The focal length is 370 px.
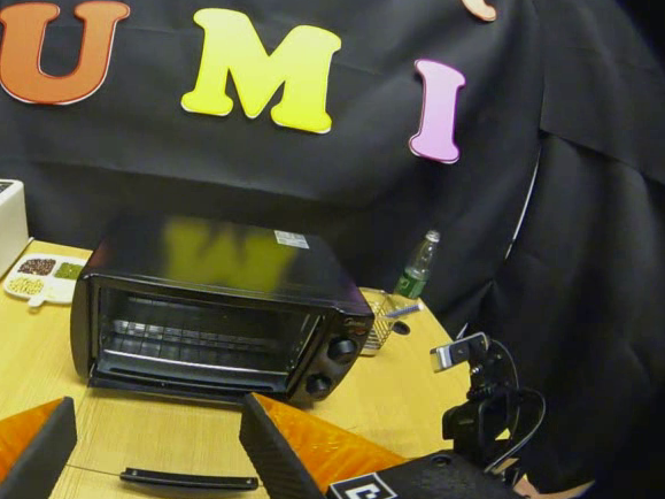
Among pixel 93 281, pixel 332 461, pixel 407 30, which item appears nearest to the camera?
pixel 332 461

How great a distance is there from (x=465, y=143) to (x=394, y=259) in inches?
16.46

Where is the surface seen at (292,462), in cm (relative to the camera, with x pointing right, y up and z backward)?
(-0.5, -7.4, -9.7)

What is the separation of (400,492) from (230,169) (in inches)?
31.12

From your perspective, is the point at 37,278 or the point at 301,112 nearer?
the point at 37,278

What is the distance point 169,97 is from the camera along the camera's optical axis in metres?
0.66

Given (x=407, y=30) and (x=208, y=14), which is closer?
(x=208, y=14)

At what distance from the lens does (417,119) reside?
0.87 m

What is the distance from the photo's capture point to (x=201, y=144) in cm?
72.9

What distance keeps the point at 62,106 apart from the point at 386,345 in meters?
0.86

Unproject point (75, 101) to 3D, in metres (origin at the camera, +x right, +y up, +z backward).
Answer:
(-0.503, 0.370, -0.573)

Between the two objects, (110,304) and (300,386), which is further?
(300,386)

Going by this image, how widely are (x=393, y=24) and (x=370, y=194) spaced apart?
49.2 cm

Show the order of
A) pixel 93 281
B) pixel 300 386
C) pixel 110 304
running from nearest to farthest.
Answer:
pixel 93 281 → pixel 110 304 → pixel 300 386

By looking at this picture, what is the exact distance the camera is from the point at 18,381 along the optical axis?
11.88 inches

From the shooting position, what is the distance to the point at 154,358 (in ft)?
1.33

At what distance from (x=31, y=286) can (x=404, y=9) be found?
1.05 m

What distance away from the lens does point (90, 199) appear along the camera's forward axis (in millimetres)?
673

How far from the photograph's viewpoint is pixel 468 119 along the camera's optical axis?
91.7cm

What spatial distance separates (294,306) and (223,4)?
0.71m

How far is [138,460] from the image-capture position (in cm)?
29.9

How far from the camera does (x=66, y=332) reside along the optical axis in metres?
0.41

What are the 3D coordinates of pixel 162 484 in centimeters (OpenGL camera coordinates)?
(-13.7, -27.2, -27.1)
